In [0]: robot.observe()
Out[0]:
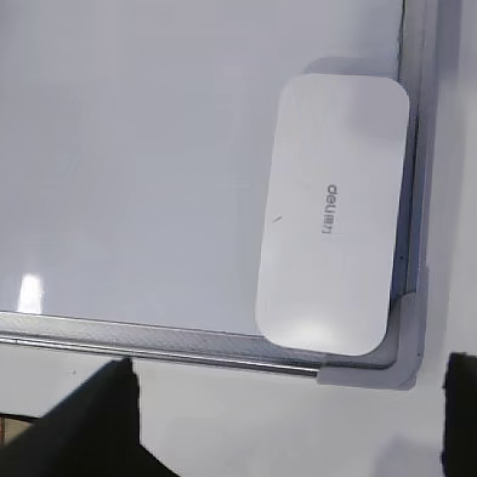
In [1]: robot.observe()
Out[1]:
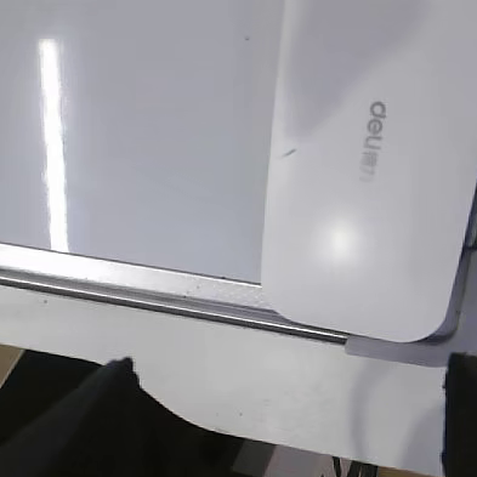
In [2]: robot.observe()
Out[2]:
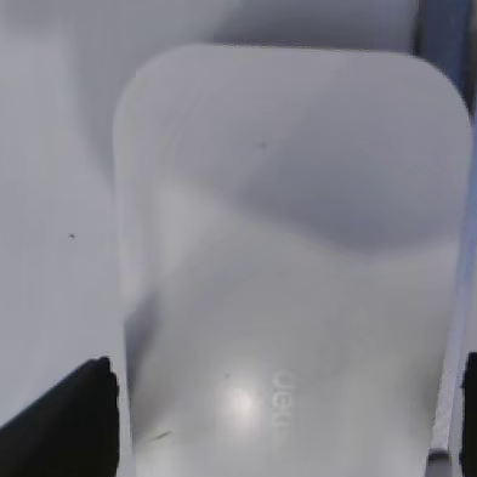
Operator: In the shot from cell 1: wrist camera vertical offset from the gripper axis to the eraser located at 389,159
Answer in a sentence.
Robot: The gripper's vertical error to the eraser located at 389,159, expressed in its own frame, is 3.1 cm up.
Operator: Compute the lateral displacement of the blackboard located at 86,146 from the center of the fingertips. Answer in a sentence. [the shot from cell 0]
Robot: Measured sideways from the fingers, the position of the blackboard located at 86,146 is 10.7 cm to the left.
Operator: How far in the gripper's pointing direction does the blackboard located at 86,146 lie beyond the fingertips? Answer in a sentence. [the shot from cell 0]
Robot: Counting only the direction the gripper points, the blackboard located at 86,146 is ahead of the jaw tips by 23.2 cm.
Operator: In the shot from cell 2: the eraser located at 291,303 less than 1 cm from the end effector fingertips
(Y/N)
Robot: N
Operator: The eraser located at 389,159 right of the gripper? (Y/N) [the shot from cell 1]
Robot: Y
